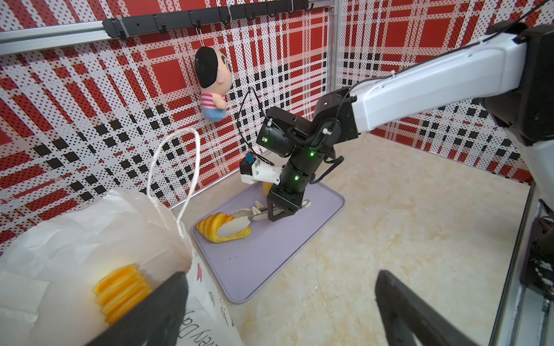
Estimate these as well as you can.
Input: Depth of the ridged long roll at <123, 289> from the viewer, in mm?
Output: Around 298 mm.
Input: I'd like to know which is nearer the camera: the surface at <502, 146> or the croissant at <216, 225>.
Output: Pretty sure it's the croissant at <216, 225>.
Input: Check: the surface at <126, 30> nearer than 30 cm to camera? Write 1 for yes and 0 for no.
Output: 0
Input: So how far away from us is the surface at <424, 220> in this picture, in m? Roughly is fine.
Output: That's 0.48 m.
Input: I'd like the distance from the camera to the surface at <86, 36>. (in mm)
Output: It's about 376 mm away.
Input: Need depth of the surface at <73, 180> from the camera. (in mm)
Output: About 479 mm from the camera.
